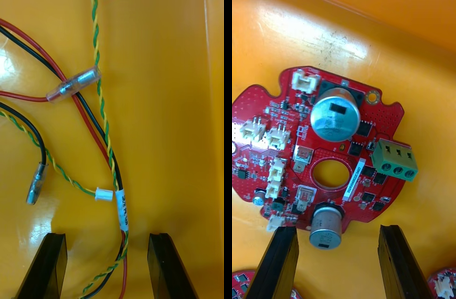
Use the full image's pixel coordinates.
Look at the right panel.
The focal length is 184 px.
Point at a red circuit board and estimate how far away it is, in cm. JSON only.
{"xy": [320, 154], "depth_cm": 9.0}
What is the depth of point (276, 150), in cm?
8.8
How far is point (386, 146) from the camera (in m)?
0.085
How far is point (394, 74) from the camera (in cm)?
8.1
